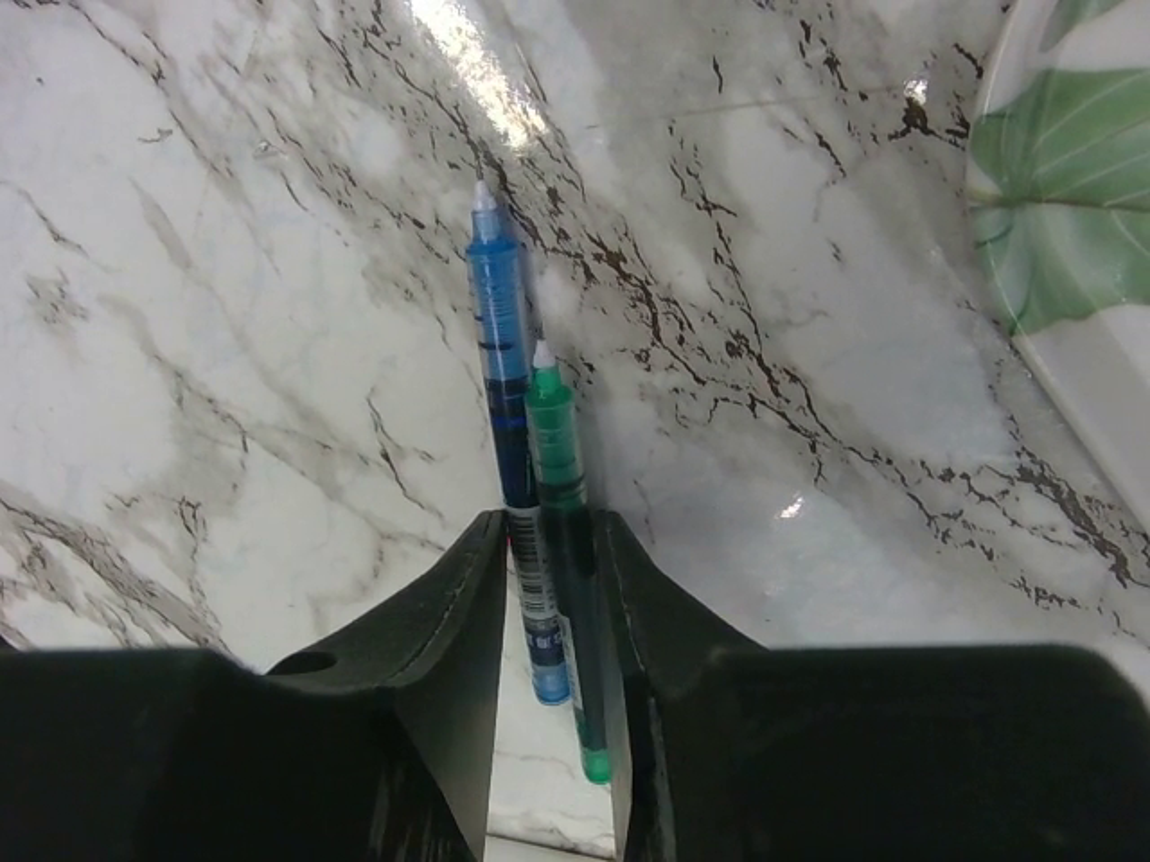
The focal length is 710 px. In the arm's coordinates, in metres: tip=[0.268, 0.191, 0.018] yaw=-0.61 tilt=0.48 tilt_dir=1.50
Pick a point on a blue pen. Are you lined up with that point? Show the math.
Blue pen: pixel (493, 252)
Spot straight below the gripper: (551, 528)
Error right in the image ≈ -0.008 m
Error up in the image ≈ 0.058 m
Image right, in the arm's axes = (cos(yaw), sin(yaw)) = (cos(-0.61), sin(-0.61)) = (0.820, -0.573)
Image up, in the arm's axes = (-sin(yaw), cos(yaw)) = (0.573, 0.820)
Move = error right × image right + error up × image up = -0.008 × (0.820, -0.573) + 0.058 × (0.573, 0.820) = (0.027, 0.052) m
Goal = tip + move = (0.268, 0.191) + (0.027, 0.052) = (0.295, 0.243) m
Length of the move = √(0.027² + 0.052²) = 0.059 m
Lined up (within 0.02 m)? 0.059 ≥ 0.02, so no
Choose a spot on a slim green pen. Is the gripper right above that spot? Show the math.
Slim green pen: pixel (557, 458)
Spot straight below the gripper: (551, 528)
Error right in the image ≈ 0.003 m
Error up in the image ≈ 0.019 m
Image right, in the arm's axes = (cos(yaw), sin(yaw)) = (cos(-0.61), sin(-0.61)) = (0.820, -0.573)
Image up, in the arm's axes = (-sin(yaw), cos(yaw)) = (0.573, 0.820)
Move = error right × image right + error up × image up = 0.003 × (0.820, -0.573) + 0.019 × (0.573, 0.820) = (0.013, 0.014) m
Goal = tip + move = (0.268, 0.191) + (0.013, 0.014) = (0.281, 0.205) m
Length of the move = √(0.013² + 0.014²) = 0.019 m
Lined up (within 0.02 m)? 0.019 < 0.02, so yes
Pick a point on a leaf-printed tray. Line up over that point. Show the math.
Leaf-printed tray: pixel (1061, 130)
Spot straight below the gripper: (551, 528)
Error right in the image ≈ 0.075 m
Error up in the image ≈ 0.078 m
Image right, in the arm's axes = (cos(yaw), sin(yaw)) = (cos(-0.61), sin(-0.61)) = (0.820, -0.573)
Image up, in the arm's axes = (-sin(yaw), cos(yaw)) = (0.573, 0.820)
Move = error right × image right + error up × image up = 0.075 × (0.820, -0.573) + 0.078 × (0.573, 0.820) = (0.106, 0.021) m
Goal = tip + move = (0.268, 0.191) + (0.106, 0.021) = (0.374, 0.212) m
Length of the move = √(0.106² + 0.021²) = 0.108 m
Lined up already (within 0.02 m)? 0.108 ≥ 0.02, so no
